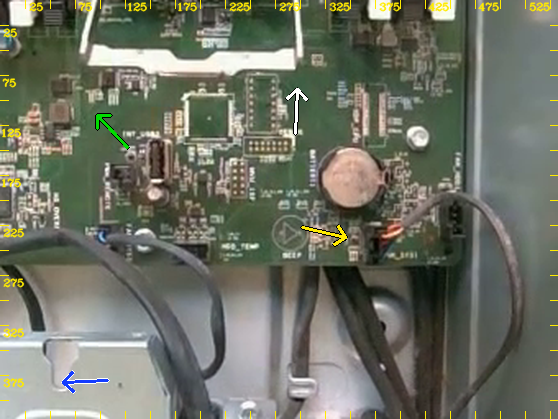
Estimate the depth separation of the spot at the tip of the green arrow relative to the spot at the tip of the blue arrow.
0.079m.

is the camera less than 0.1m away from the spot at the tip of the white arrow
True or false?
False.

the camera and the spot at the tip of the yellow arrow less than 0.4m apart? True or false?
True.

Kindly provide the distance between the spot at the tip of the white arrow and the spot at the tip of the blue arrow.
It's about 0.128m.

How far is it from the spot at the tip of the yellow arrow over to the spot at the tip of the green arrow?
Straight line: 0.095m.

